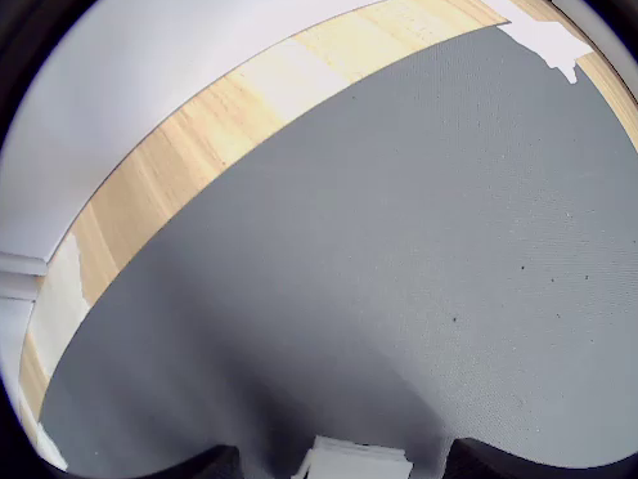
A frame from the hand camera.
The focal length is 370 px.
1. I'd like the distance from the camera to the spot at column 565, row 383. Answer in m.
0.080
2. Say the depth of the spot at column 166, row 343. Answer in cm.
8.6
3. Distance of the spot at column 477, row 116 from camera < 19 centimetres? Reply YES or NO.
YES.
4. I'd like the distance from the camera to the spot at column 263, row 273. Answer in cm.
8.9
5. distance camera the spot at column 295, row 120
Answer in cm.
9.7
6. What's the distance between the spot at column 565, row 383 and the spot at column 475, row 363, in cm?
4.0
